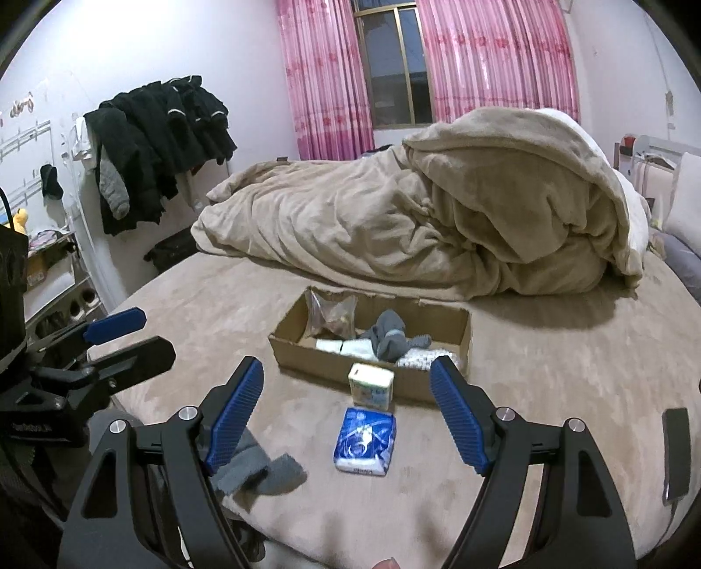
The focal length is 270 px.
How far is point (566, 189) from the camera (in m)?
0.268
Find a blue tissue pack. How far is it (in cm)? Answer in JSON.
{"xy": [366, 440], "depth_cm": 25.4}
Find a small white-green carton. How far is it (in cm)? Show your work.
Location: (370, 385)
Endpoints: (348, 382), (392, 391)
Span in pixels = √((392 - 348)² + (391 - 382)²) = 45 px
Physical span ≈ 4.9 cm
Distance = focal length × physical span / span in pixels = 270 × 4.9 / 45 = 29.4 cm
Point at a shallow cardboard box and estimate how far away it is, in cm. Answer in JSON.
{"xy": [307, 355], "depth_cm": 32.9}
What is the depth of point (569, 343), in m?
0.331
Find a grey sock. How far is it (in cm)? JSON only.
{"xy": [390, 335], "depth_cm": 33.7}
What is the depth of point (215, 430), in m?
0.067
